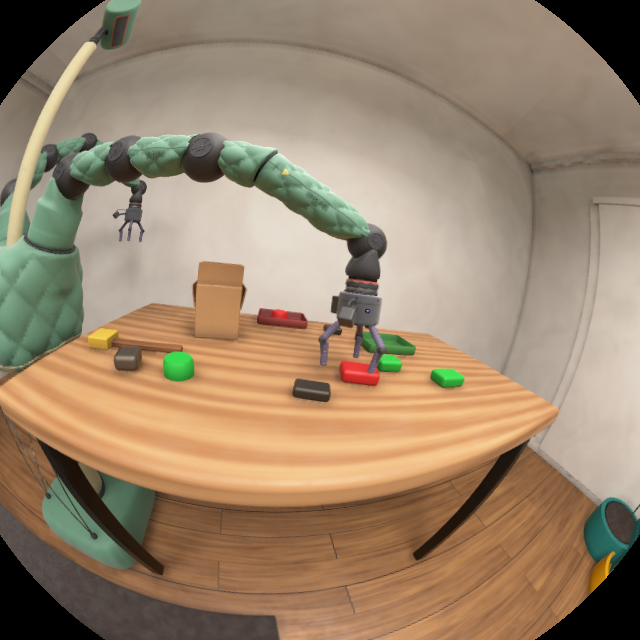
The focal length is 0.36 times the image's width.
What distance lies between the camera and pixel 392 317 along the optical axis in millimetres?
1397

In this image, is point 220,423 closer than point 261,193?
Yes

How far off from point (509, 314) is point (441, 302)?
3.126ft

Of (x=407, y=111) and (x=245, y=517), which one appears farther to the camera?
(x=407, y=111)

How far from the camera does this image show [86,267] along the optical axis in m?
0.911

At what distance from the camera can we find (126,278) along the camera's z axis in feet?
3.309

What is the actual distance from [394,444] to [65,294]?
762 mm

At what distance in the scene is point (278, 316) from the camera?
29.98 inches

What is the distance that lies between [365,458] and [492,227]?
6.489 ft

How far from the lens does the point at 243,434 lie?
246 mm

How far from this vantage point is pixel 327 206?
0.357 m

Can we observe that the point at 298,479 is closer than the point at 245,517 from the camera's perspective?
Yes

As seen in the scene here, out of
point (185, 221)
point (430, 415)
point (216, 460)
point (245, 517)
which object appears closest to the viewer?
point (216, 460)

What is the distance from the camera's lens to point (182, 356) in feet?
1.115

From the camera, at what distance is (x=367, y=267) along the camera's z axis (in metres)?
0.390

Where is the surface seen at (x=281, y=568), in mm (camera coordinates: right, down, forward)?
(-150, 969, 521)

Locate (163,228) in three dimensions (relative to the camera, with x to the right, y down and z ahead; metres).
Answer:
(-0.852, -0.498, 0.997)

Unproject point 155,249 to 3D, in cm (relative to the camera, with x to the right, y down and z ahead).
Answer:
(-90.6, -38.8, 101.5)

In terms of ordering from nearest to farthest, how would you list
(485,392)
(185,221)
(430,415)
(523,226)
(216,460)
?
(216,460) < (430,415) < (485,392) < (185,221) < (523,226)

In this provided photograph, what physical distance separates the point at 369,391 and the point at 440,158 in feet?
5.398

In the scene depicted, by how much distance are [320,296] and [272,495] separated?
3.718 feet

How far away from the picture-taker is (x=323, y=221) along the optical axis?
37.0 cm

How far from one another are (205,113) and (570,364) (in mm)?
3126
